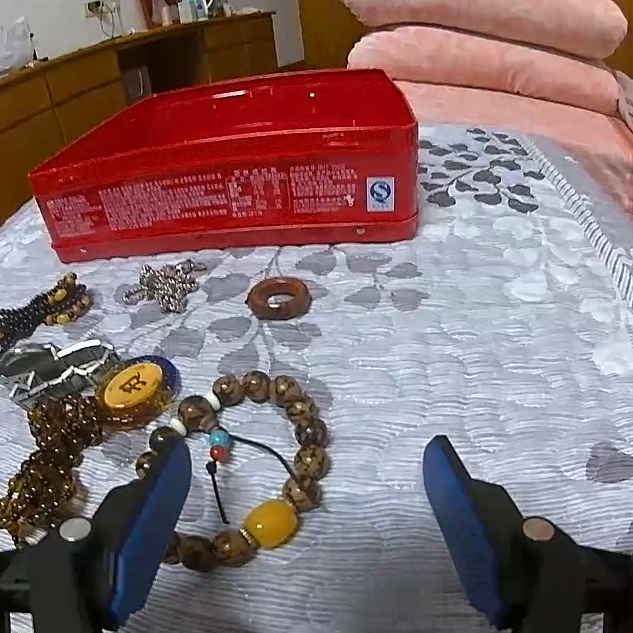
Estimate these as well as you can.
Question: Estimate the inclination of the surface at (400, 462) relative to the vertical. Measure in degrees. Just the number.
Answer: 90

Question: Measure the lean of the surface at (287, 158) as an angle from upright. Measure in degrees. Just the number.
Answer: 2

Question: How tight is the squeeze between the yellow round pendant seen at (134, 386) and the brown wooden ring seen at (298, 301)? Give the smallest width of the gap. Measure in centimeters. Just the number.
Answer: 5.1

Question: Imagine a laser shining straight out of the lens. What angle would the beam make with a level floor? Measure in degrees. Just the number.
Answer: 40

